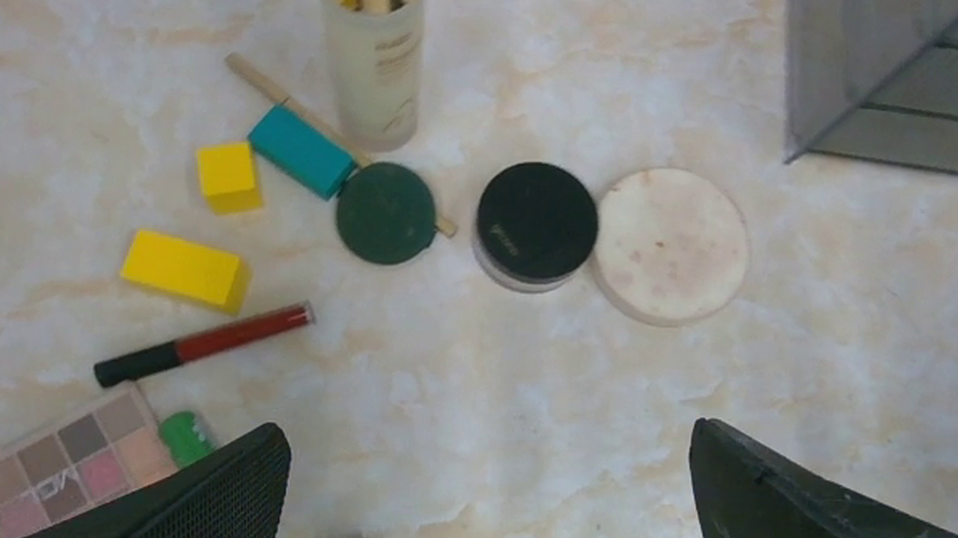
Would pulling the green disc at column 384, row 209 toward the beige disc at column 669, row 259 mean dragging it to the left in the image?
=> No
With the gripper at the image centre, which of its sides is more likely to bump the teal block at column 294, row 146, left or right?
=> Left
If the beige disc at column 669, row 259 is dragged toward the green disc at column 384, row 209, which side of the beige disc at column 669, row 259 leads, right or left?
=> Left
